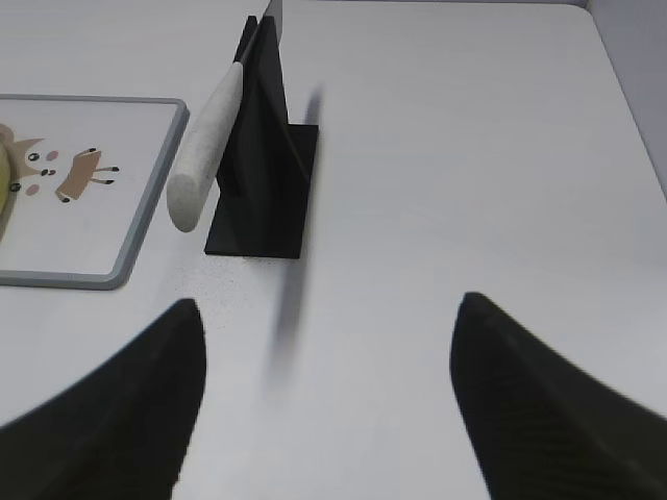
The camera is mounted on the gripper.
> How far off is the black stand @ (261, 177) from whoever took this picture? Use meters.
Roughly 0.391 m.
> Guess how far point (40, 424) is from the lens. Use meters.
Somewhere near 0.072 m.
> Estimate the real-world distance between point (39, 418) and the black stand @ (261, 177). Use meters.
Roughly 0.325 m.
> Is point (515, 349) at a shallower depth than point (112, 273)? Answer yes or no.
yes
